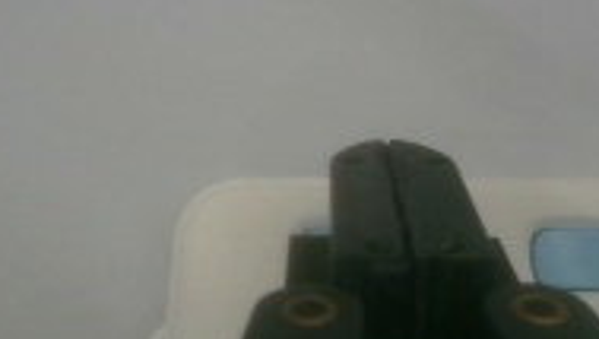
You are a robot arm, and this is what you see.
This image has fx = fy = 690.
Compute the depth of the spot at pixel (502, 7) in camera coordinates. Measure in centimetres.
18
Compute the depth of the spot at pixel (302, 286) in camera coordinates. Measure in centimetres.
8
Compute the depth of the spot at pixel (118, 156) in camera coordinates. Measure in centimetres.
17
